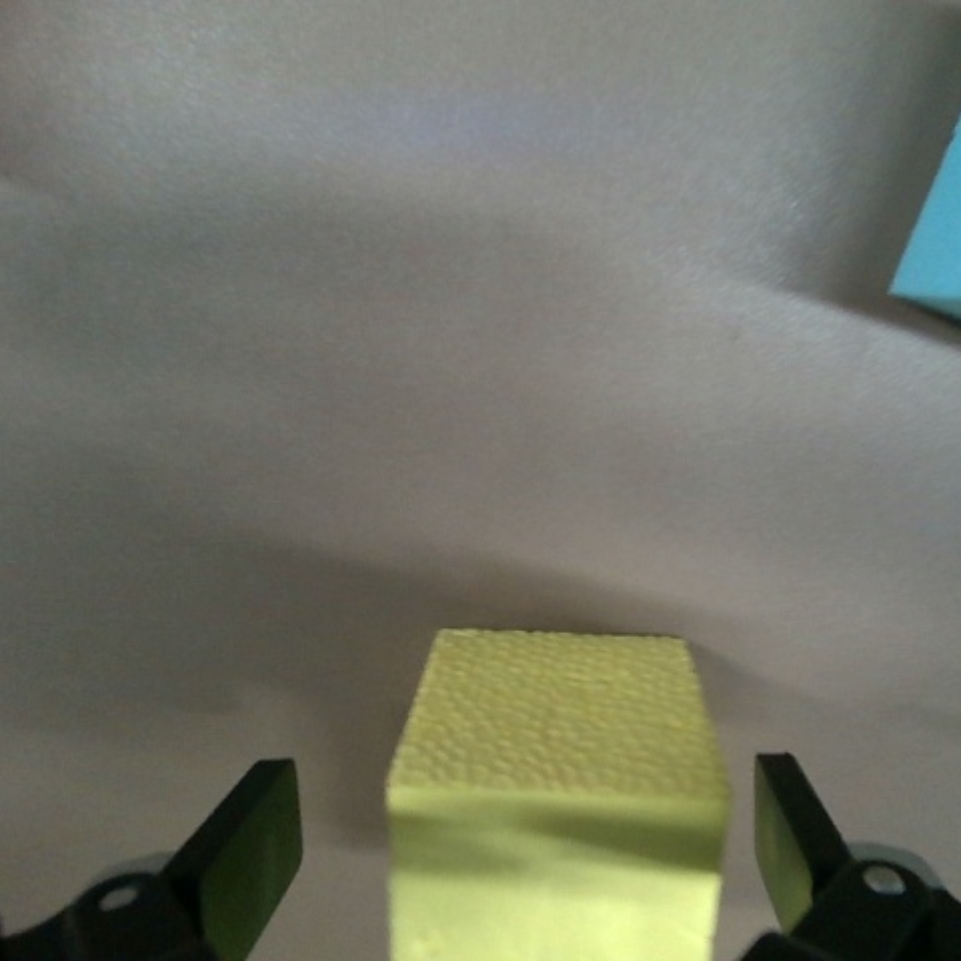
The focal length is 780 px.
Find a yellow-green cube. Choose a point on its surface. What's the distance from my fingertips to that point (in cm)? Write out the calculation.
Where the fingertips would meet: at (528, 765), depth ≈ 16.4 cm
Yellow-green cube: at (559, 791), depth ≈ 13.3 cm
Ahead = object depth - fingertip depth = 13.3 - 16.4 = -3.1 cm
Right of the fingertips ≈ 0.7 cm
Down from the fingertips ≈ -0.7 cm
Straight-line distance = sqrt(ahead^2 + right^2 + down^2) = sqrt((-3.1)^2 + 0.7^2 + (-0.7)^2) = 3.3 cm
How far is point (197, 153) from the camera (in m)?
0.16
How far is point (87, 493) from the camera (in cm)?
17.6
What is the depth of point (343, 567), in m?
0.18
